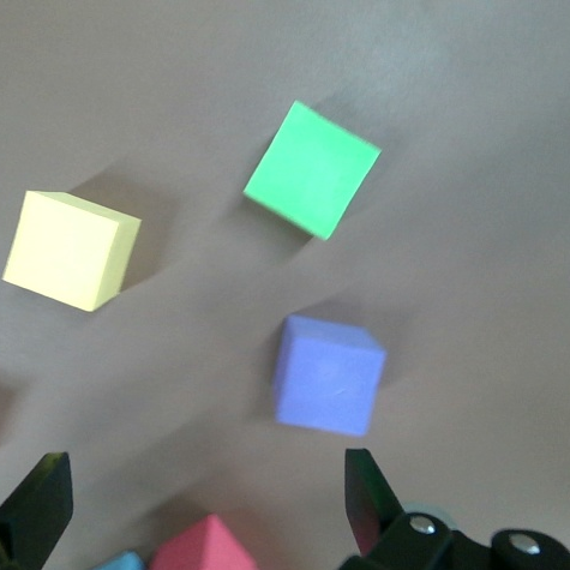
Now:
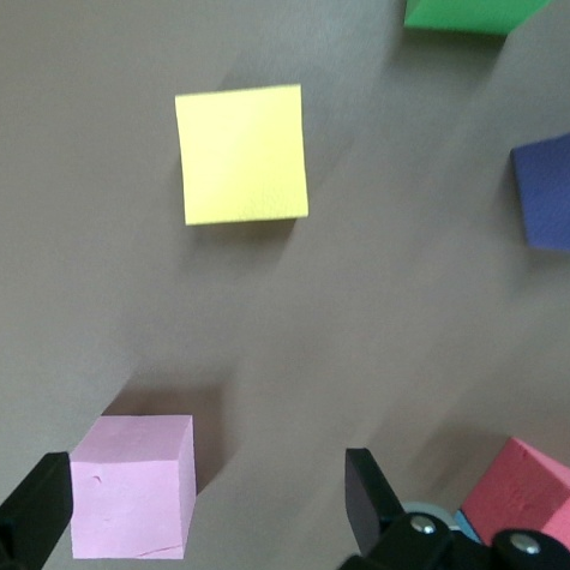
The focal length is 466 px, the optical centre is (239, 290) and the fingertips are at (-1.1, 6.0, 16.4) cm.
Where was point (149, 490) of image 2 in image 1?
out of view
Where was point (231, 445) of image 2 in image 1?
[6, 436]
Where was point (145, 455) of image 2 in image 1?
out of view
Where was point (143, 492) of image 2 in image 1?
out of view
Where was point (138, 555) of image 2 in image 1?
out of view
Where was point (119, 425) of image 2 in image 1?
out of view
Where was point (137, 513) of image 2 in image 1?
out of view
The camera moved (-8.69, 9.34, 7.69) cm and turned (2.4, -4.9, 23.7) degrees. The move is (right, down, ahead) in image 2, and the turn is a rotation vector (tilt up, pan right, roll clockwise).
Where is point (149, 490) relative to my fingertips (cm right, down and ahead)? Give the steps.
Match in image 1: out of view, so can't triangulate
Estimated depth ~ 25.2 cm
Right of the camera = (x - centre x) * depth / focal length = (149 - 239) * 25.2 / 466 = -4.9 cm
Down from the camera = (y - centre y) * depth / focal length = (490 - 290) * 25.2 / 466 = 10.8 cm
Offset = (right, down, depth) - fingertips = (-4.9, 10.8, 25.2) - (-1.1, 6.0, 16.4) = (-3.8, 4.8, 8.8) cm
Between the fingers? no
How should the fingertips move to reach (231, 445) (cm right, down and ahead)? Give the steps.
Match in image 1: (6, 436)
Lens distortion: small
With the camera's turn undone = (6, 436) rotated by (-2.4, 4.9, -23.7) degrees = (129, 525)
Parallax in x = 129 - 231 = -102 px
Pixels from centre = 129 - 239 = -110 px
Depth = (focal length * move right - pixels from centre * move ahead) / parallax = (466 * (-8.69) - (-110) * 7.69) / (-102) = (-4049.54 - (-845.9)) / (-102) = -3203.64 / (-102) = 31.4 cm
Right of the camera = (x - centre x) * depth / focal length = (231 - 239) * 31.4 / 466 = -0.5 cm
Down from the camera = (y - centre y) * depth / focal length = (445 - 290) * 31.4 / 466 = 10.4 cm
Offset = (right, down, depth) - fingertips = (-0.5, 10.4, 31.4) - (-1.1, 6.0, 16.4) = (0.6, 4.4, 15.0) cm
Between the fingers? no
